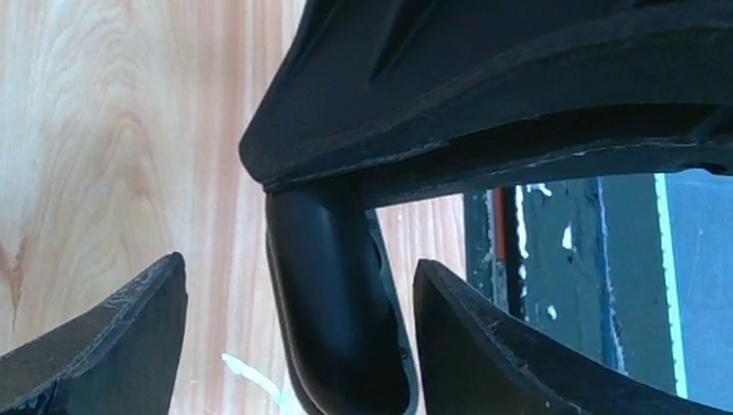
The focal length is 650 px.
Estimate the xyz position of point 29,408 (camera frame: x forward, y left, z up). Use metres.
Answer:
(0.064, 0.035, -0.021)

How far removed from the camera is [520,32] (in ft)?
0.312

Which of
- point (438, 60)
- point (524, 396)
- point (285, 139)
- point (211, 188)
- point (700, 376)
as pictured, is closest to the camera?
point (524, 396)

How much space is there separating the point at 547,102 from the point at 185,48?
0.642 feet

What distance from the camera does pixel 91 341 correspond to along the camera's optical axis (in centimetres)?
9.2

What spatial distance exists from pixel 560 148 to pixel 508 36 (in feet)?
0.081

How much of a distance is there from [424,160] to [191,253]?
144mm

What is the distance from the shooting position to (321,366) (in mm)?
124

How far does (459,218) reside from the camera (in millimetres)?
323

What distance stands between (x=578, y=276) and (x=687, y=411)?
302mm

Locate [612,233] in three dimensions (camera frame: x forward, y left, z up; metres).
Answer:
(0.384, -0.140, -0.015)

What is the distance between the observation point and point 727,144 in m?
0.098

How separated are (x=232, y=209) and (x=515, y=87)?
0.182m

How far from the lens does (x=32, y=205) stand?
21.3cm

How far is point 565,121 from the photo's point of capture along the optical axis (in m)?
0.110

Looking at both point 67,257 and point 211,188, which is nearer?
point 67,257

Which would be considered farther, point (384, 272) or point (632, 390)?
point (384, 272)

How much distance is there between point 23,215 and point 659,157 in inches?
7.65

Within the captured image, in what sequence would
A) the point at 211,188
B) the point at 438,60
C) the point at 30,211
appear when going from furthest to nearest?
the point at 211,188
the point at 30,211
the point at 438,60

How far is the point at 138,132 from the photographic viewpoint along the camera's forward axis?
9.39 inches

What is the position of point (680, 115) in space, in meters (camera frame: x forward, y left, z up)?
(0.101, -0.047, 0.014)

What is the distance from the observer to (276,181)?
130 mm

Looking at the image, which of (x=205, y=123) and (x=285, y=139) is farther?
(x=205, y=123)
